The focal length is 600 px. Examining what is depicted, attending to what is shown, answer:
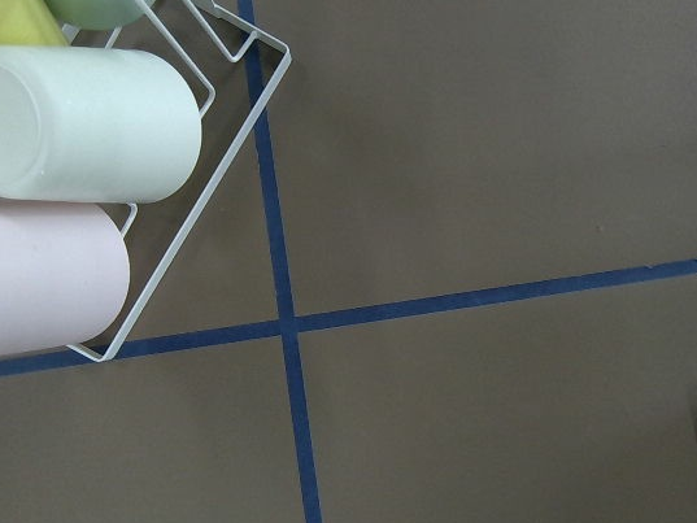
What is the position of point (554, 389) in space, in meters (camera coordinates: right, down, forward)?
(0.130, 0.081, 0.375)

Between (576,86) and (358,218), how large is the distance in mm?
169

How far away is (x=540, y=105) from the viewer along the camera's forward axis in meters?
0.392

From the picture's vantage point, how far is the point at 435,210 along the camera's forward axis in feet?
1.269

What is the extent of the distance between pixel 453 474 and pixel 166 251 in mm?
227

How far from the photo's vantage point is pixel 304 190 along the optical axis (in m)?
0.389

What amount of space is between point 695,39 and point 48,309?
0.418 m

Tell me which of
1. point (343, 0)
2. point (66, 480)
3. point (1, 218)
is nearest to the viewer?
point (1, 218)

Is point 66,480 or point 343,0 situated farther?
point 343,0

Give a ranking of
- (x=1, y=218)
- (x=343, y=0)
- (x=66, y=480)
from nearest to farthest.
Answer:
1. (x=1, y=218)
2. (x=66, y=480)
3. (x=343, y=0)

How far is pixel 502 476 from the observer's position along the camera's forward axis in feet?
1.216

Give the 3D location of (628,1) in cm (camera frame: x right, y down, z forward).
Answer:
(18.8, -17.5, 39.8)

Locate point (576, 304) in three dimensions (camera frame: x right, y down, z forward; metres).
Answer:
(0.146, 0.027, 0.380)

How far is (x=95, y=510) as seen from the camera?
373 millimetres

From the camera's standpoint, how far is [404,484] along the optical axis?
1.218 feet

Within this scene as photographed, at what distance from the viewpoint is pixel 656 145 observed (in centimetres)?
38.9

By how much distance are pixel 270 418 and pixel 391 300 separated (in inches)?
4.12

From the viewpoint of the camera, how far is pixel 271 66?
1.300ft

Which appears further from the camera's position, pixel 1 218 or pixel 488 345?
pixel 488 345

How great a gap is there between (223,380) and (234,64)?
0.203 m

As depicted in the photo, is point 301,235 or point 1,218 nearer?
point 1,218

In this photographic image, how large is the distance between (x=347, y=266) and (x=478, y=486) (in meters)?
0.159

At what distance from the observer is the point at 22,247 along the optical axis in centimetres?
24.4
